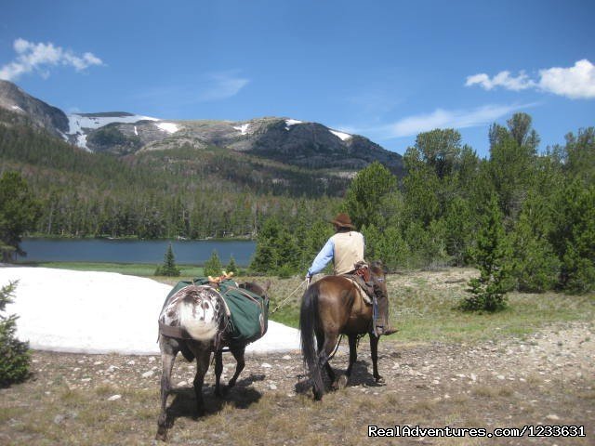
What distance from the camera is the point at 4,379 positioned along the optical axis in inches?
267

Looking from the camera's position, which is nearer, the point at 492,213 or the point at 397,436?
the point at 397,436

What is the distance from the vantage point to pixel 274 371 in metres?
8.45

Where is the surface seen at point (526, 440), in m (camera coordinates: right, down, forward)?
(2.87, 2.73, 5.05)

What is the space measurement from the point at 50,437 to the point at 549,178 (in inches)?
1683

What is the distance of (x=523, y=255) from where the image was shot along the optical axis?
23250mm

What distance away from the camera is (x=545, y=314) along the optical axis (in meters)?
16.5

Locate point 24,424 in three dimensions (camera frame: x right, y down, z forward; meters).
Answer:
(-3.56, 2.62, 5.27)

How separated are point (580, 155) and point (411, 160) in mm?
26435

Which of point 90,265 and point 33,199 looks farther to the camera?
point 90,265

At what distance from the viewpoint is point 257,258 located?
44.7m

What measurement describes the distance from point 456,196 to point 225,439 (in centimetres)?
4025

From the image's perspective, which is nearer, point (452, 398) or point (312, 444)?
point (312, 444)

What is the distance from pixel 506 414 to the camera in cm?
592

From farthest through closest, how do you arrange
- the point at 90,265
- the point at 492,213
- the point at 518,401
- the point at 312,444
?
the point at 90,265, the point at 492,213, the point at 518,401, the point at 312,444

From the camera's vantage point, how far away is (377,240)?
3123 centimetres

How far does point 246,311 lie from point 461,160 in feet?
155

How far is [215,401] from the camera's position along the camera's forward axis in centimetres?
664

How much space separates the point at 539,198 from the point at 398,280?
417 inches

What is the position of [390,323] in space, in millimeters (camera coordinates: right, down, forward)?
(4147, 4477, 17938)

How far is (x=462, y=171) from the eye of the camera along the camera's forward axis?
47.4 meters

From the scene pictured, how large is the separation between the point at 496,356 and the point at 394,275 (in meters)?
21.4

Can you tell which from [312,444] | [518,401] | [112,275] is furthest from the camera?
[112,275]
